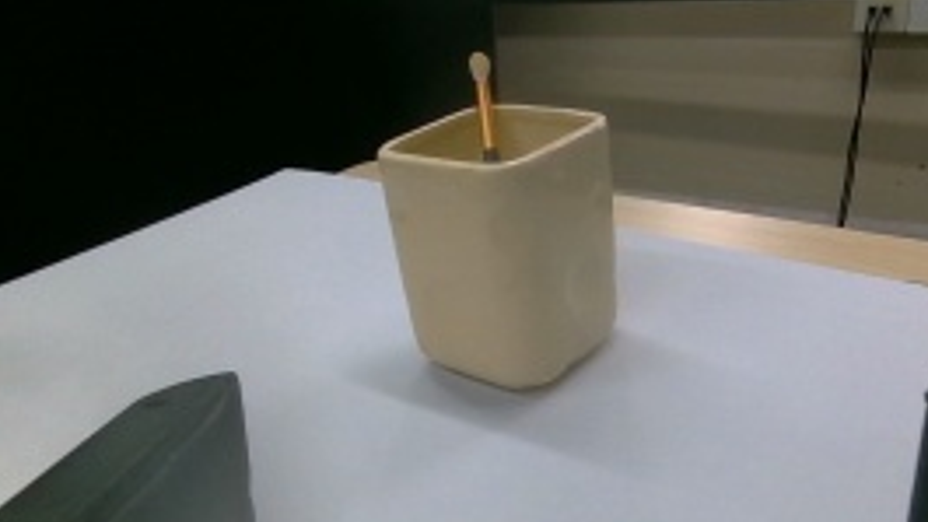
<question>For grasp planning: is the width of the cream square-sided ceramic cup at pixel (x=502, y=225) more than 40 mm? Yes or no?</question>
<answer>Yes.</answer>
<question>In the image, should the makeup brush at pixel (x=481, y=71) move up or down to reach the cream square-sided ceramic cup at pixel (x=502, y=225)?</question>
<answer>down</answer>
